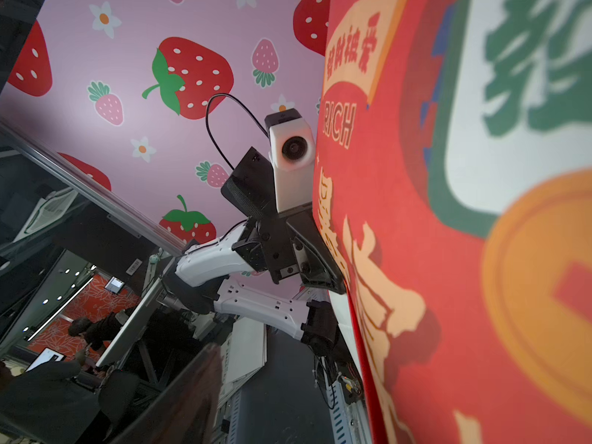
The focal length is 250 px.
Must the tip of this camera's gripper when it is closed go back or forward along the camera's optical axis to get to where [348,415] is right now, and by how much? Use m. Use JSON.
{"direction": "forward", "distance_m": 0.399}

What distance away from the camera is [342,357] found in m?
0.545

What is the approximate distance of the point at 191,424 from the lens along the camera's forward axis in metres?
0.077

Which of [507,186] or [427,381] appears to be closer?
[507,186]

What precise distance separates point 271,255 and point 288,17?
0.591m

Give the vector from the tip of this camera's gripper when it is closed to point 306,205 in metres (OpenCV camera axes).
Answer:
(0.005, -0.064, 0.146)

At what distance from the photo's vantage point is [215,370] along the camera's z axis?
90 millimetres

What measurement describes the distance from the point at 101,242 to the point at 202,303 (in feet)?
1.740

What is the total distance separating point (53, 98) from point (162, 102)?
25.3cm

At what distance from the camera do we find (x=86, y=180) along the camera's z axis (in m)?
0.698

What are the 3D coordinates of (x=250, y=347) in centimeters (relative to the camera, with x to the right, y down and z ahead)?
(-15.3, 39.7, 86.2)

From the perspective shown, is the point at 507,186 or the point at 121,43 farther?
the point at 121,43

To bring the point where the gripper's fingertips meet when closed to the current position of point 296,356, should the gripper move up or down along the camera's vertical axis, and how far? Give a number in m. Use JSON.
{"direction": "down", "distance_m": 0.307}

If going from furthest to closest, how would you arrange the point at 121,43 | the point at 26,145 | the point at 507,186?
the point at 26,145 > the point at 121,43 > the point at 507,186

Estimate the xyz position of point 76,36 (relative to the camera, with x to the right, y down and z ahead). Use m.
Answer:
(-0.497, -0.393, 0.581)

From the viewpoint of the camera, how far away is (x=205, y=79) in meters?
0.627

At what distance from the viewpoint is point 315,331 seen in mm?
504

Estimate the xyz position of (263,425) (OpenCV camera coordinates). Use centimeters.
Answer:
(-8.1, 49.0, 65.4)

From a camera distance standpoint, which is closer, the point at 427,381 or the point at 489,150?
the point at 489,150

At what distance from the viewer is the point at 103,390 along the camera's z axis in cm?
204.9

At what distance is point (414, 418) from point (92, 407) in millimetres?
2824

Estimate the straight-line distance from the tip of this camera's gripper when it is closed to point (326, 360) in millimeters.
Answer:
578

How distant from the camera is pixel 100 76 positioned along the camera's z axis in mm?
615

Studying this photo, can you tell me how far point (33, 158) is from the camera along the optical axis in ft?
2.161

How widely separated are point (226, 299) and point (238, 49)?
54.5 cm

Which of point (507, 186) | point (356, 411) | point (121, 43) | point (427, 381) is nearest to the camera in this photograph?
point (507, 186)

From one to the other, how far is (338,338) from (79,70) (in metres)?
0.833
